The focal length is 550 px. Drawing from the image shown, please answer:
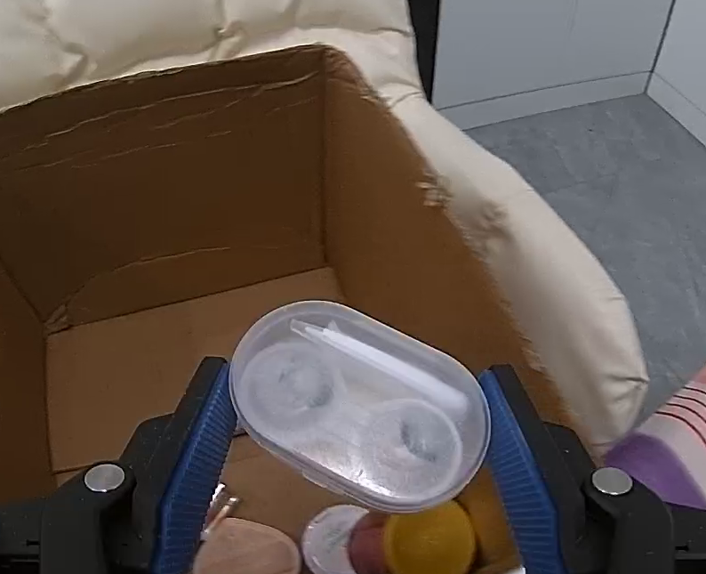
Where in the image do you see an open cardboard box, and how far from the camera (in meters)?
(137, 168), 0.343 meters

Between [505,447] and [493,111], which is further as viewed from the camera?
[493,111]

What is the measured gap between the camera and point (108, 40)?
1.389 feet

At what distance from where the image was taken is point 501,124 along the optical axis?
4.227ft

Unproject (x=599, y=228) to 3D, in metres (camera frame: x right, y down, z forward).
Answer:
(0.526, -0.116, 1.079)

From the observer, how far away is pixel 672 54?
4.079 feet

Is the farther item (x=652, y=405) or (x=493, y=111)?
(x=493, y=111)

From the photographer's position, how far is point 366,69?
0.466m

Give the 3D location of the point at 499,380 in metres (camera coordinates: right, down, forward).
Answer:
(0.030, 0.020, 0.111)

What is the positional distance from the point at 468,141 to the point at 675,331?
750 millimetres

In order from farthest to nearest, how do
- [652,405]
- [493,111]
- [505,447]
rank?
[493,111] > [652,405] > [505,447]

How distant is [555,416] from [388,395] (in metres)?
0.093

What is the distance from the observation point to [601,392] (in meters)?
0.323

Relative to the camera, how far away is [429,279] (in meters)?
0.265

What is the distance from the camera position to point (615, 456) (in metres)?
0.341

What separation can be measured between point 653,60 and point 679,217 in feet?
1.800

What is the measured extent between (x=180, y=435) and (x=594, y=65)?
146.5 centimetres

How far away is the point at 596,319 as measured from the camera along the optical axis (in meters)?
0.325
